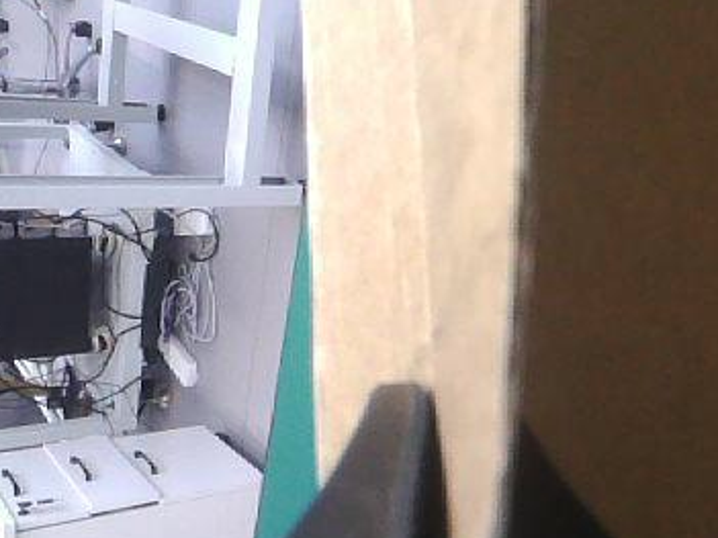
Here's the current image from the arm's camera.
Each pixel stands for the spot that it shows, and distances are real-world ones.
Input: What is the direct line distance between pixel 397,393 and pixel 176,219?
Output: around 233.2cm
Input: Measure how far pixel 469,522 and pixel 354,496 are from each other.
Output: around 1.0cm
Input: How much farther than pixel 451,500 is pixel 142,352 from the camera?
Output: around 232.3cm
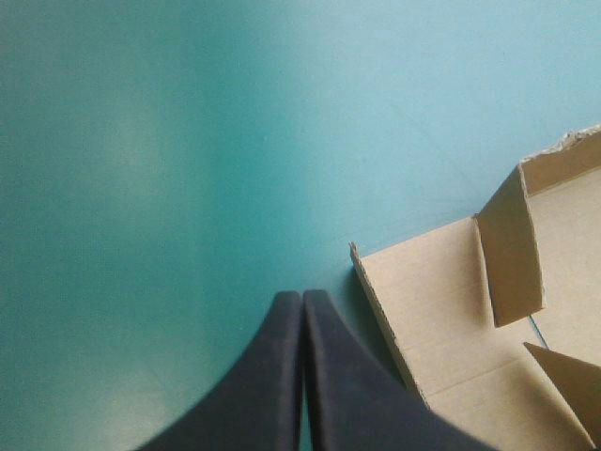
Input: What is the direct line distance between pixel 114,68 and pixel 415,328?
Output: around 35.4cm
Input: Measure how far pixel 338,190 and pixel 341,335 are from each other.
Output: around 29.9cm
Input: How much farther than pixel 341,335 is pixel 82,123 from the camera?
Output: around 33.5cm
